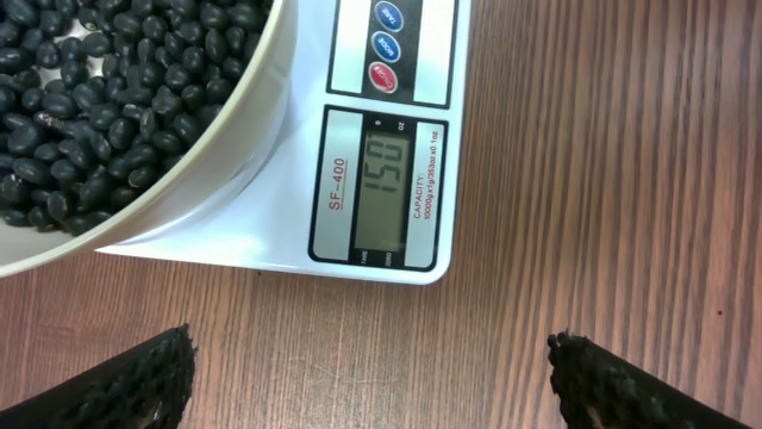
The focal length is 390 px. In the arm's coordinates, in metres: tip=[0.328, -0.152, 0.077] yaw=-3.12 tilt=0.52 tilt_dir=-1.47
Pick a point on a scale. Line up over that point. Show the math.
Scale: at (342, 210)
Spot straight below the gripper: (388, 299)
Offset right in the picture ≈ -0.019 m
Offset up in the picture ≈ 0.040 m
Picture right, in the arm's axes = (cos(yaw), sin(yaw)) = (cos(-3.12), sin(-3.12)) = (-1.000, -0.022)
Picture up, in the arm's axes = (-sin(yaw), cos(yaw)) = (0.022, -1.000)
Move = offset right · picture right + offset up · picture up = -0.019 · (-1.000, -0.022) + 0.040 · (0.022, -1.000) = (0.020, -0.040) m
Target = tip + move = (0.328, -0.152) + (0.020, -0.040) = (0.348, -0.192) m
Length of the move = √(0.020² + (-0.040)²) = 0.045 m
Lined up already (within 0.02 m)? 0.045 ≥ 0.02, so no
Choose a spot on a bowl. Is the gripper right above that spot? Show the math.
Bowl: at (233, 144)
Spot straight below the gripper: (388, 299)
Offset right in the picture ≈ -0.038 m
Offset up in the picture ≈ 0.053 m
Picture right, in the arm's axes = (cos(yaw), sin(yaw)) = (cos(-3.12), sin(-3.12)) = (-1.000, -0.022)
Picture up, in the arm's axes = (-sin(yaw), cos(yaw)) = (0.022, -1.000)
Move = offset right · picture right + offset up · picture up = -0.038 · (-1.000, -0.022) + 0.053 · (0.022, -1.000) = (0.039, -0.052) m
Target = tip + move = (0.328, -0.152) + (0.039, -0.052) = (0.367, -0.204) m
Length of the move = √(0.039² + (-0.052)²) = 0.065 m
Lined up (within 0.02 m)? 0.065 ≥ 0.02, so no
